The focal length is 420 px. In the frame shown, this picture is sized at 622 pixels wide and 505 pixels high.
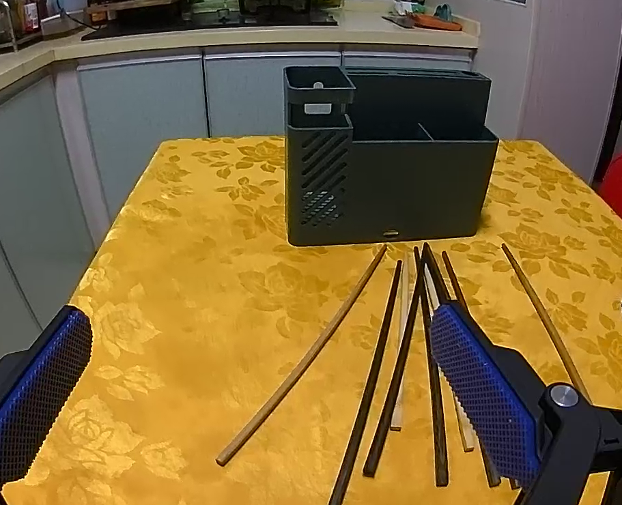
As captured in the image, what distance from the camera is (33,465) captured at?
0.699ft

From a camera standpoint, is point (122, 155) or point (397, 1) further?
point (397, 1)

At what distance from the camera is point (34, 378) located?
7.0cm

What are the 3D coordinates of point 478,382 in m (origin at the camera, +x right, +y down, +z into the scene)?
(0.037, 0.030, 0.085)

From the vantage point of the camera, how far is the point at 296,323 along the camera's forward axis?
0.345 metres

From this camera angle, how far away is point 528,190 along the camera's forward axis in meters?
0.527

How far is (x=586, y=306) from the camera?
35.3 cm

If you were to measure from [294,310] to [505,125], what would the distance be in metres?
0.853

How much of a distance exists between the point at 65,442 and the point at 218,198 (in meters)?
0.334

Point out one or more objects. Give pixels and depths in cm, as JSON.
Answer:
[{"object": "yellow-clothed bench", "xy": [197, 291], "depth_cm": 36.6}]

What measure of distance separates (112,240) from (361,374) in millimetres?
293

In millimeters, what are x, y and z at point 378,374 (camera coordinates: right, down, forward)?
(52, 93, 304)

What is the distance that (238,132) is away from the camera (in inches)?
43.65

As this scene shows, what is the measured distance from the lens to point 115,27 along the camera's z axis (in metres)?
1.049

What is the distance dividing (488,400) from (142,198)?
0.485 meters

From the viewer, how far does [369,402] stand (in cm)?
28.3

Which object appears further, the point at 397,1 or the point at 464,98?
the point at 397,1

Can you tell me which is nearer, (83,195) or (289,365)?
(289,365)
